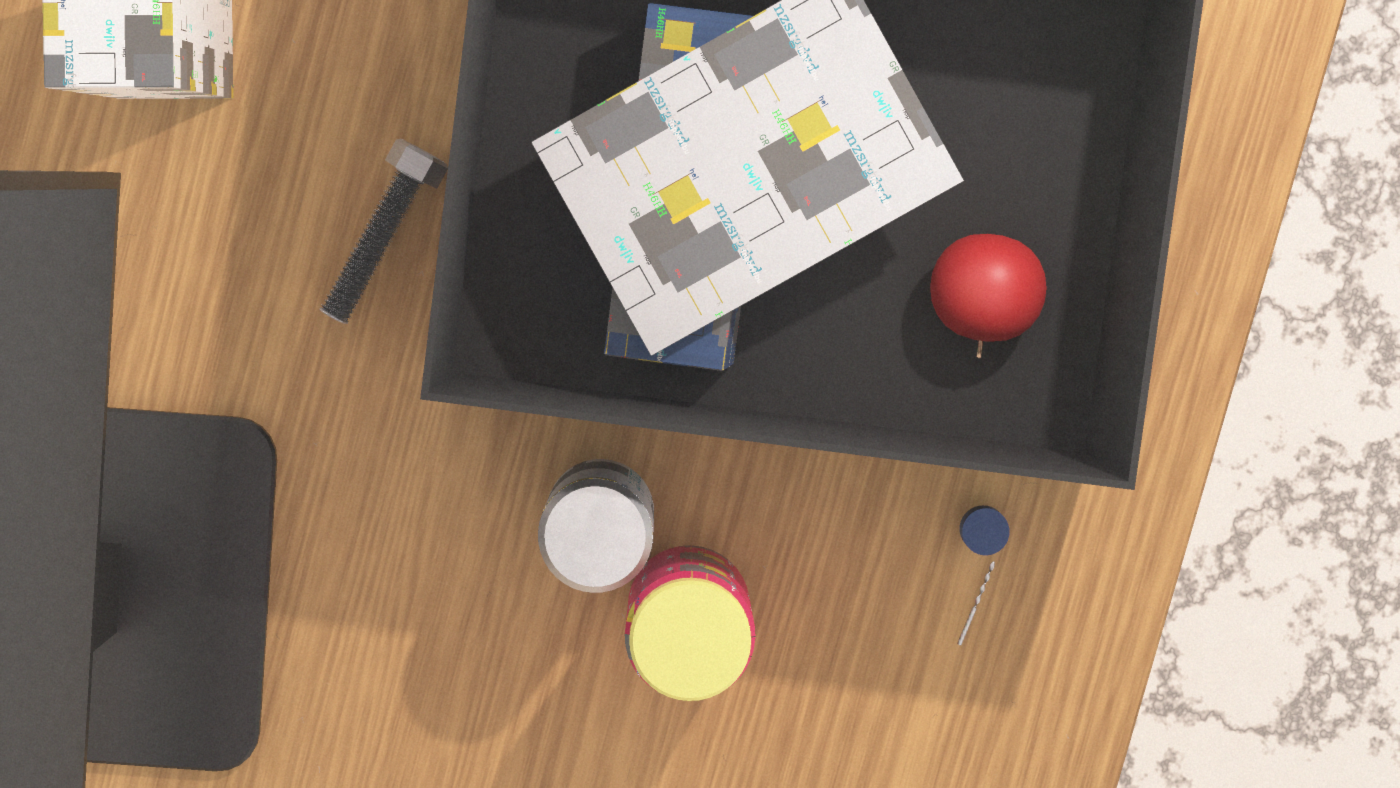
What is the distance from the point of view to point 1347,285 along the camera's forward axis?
98.71 inches

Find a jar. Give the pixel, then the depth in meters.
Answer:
(689, 623), 1.585 meters

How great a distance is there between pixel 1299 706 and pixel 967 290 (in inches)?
40.72

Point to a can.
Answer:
(597, 526)

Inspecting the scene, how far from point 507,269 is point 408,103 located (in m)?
0.118

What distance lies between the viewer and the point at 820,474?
1718 millimetres

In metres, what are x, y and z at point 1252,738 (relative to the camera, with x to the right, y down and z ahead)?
(0.503, 0.314, 2.538)

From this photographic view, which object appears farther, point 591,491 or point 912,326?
point 912,326

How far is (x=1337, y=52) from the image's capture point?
2.491m

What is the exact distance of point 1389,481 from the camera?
2.521 m

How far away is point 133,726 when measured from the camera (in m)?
1.716

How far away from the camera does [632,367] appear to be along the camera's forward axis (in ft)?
5.608

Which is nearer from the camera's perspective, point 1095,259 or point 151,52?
point 151,52

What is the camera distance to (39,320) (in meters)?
1.392

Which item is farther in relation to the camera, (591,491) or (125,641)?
(125,641)

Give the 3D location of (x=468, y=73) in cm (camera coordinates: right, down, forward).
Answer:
(-12.8, -17.7, 153.7)

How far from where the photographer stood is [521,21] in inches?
66.63

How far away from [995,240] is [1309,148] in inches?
36.64

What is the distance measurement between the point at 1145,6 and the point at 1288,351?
87.9 centimetres
